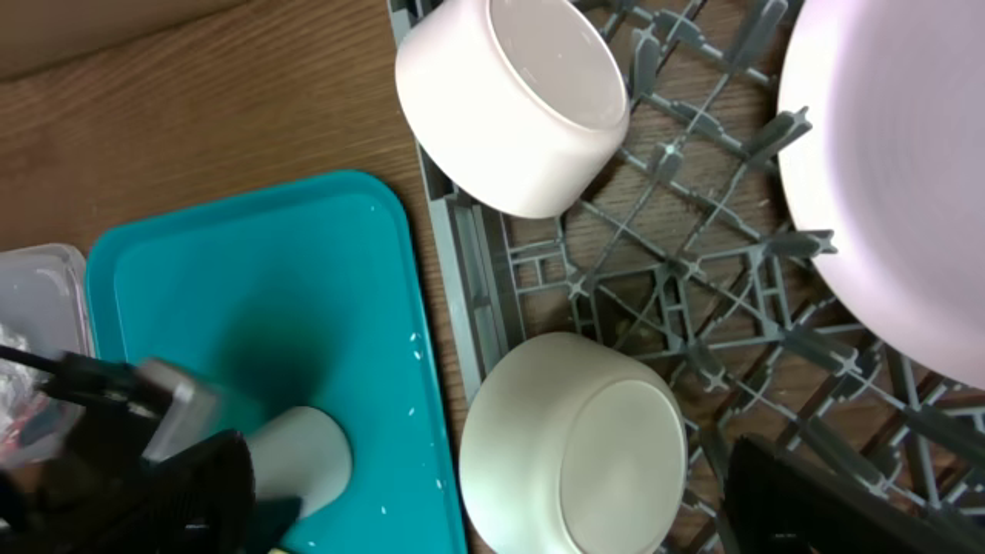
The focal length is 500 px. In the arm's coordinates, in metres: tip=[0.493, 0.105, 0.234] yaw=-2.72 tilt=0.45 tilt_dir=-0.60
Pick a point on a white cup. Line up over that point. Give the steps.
White cup: at (573, 456)
Spot straight below the gripper: (576, 316)
Gap right in the picture ≈ 0.007 m
Gap up in the picture ≈ -0.045 m
Picture right, in the arm's axes = (cos(yaw), sin(yaw)) = (cos(-2.72), sin(-2.72)) = (-0.912, -0.409)
Picture up, in the arm's axes = (-sin(yaw), cos(yaw)) = (0.409, -0.912)
Move = gap right · picture right + gap up · picture up = 0.007 · (-0.912, -0.409) + (-0.045) · (0.409, -0.912) = (-0.025, 0.038) m
Target = tip + move = (0.493, 0.105) + (-0.025, 0.038) = (0.468, 0.143) m
Length of the move = √((-0.025)² + 0.038²) = 0.045 m
Lined up before moving (within 0.02 m)? 0.045 ≥ 0.02, so no
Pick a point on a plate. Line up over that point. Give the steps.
Plate: at (884, 68)
Spot straight below the gripper: (576, 316)
Gap right in the picture ≈ 0.133 m
Gap up in the picture ≈ 0.119 m
Picture right, in the arm's axes = (cos(yaw), sin(yaw)) = (cos(-2.72), sin(-2.72)) = (-0.912, -0.409)
Picture up, in the arm's axes = (-sin(yaw), cos(yaw)) = (0.409, -0.912)
Move = gap right · picture right + gap up · picture up = 0.133 · (-0.912, -0.409) + 0.119 · (0.409, -0.912) = (-0.073, -0.163) m
Target = tip + move = (0.493, 0.105) + (-0.073, -0.163) = (0.420, -0.058) m
Length of the move = √((-0.073)² + (-0.163)²) = 0.179 m
Lined up before moving (within 0.02 m)? 0.179 ≥ 0.02, so no
